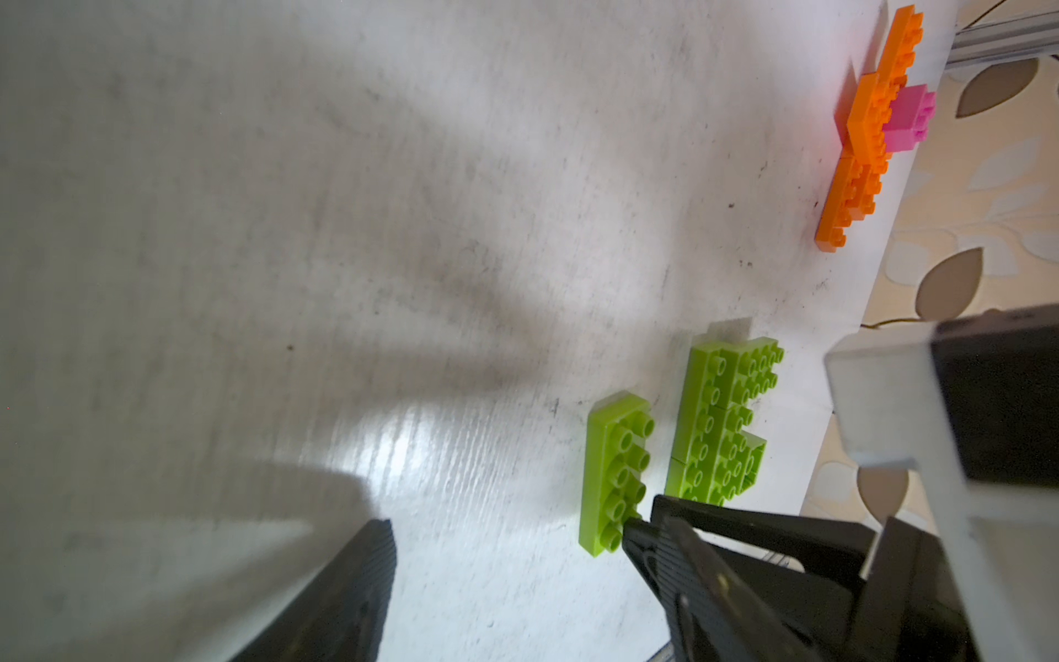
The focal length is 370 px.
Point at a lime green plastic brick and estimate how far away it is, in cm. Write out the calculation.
Pixel: (619, 423)
Edge pixels: (610, 551), (623, 398)
Size in the image = sqrt((623 - 610)^2 + (551 - 398)^2) = 154 px
Actual size: about 6.5 cm
Depth = focal length * actual size / size in the image = 370 * 6.5 / 154 = 15.6 cm
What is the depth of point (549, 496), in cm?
14.8
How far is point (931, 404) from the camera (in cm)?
8.9
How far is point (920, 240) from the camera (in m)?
0.57
